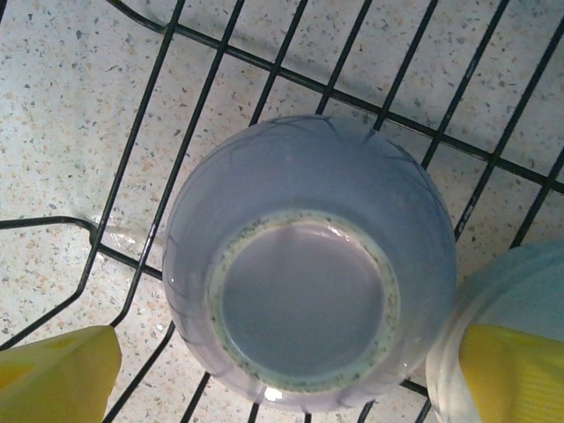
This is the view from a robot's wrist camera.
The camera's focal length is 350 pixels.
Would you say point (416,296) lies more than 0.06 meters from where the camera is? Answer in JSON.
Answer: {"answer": true}
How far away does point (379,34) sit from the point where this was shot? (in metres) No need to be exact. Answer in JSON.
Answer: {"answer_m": 0.17}
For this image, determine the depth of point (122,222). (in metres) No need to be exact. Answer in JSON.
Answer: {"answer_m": 0.19}
